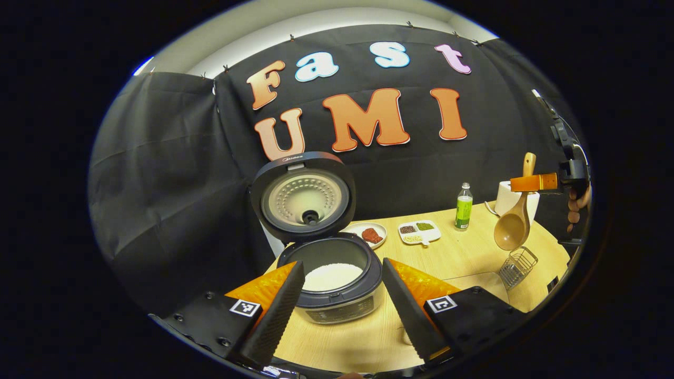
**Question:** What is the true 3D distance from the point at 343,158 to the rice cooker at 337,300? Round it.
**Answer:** It's about 0.67 meters.

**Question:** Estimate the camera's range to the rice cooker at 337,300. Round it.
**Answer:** It's 0.22 meters away.

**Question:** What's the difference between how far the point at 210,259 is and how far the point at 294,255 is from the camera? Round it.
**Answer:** By about 0.21 meters.

